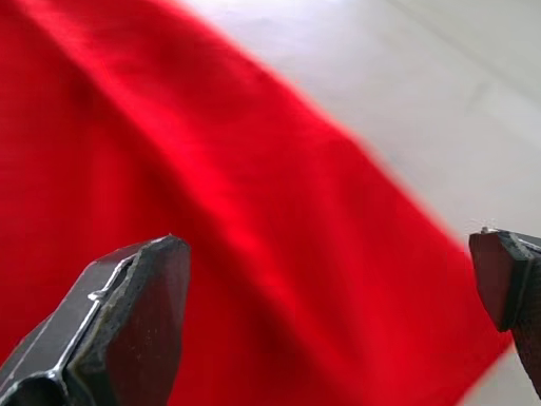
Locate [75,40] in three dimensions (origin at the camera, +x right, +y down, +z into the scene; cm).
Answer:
(-8.5, -7.1, 18.2)

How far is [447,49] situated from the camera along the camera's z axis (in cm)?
23.8

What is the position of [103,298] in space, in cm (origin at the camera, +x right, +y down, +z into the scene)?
(-2.7, 1.5, 6.7)

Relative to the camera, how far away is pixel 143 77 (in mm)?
173

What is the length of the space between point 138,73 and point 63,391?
145mm

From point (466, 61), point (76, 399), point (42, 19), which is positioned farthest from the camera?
point (466, 61)

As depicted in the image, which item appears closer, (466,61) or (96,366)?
(96,366)

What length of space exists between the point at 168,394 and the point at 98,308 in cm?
2.7

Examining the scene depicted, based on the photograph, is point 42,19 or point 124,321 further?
point 42,19

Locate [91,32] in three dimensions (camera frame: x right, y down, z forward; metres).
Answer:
(-0.080, -0.076, 0.186)

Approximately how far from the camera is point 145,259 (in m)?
0.08

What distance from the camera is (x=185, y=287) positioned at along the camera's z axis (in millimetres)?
97

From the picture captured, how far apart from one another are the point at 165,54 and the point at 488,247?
0.489 ft

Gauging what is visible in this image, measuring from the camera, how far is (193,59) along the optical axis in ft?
0.58

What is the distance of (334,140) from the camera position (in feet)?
0.53

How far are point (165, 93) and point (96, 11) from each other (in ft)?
0.20

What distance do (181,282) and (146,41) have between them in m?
0.13

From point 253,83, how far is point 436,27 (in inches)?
5.51

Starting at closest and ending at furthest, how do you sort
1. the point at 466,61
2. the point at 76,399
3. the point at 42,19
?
1. the point at 76,399
2. the point at 42,19
3. the point at 466,61

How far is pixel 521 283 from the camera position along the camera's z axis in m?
0.08

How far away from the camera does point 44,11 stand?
0.623 ft

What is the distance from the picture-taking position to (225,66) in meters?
0.18
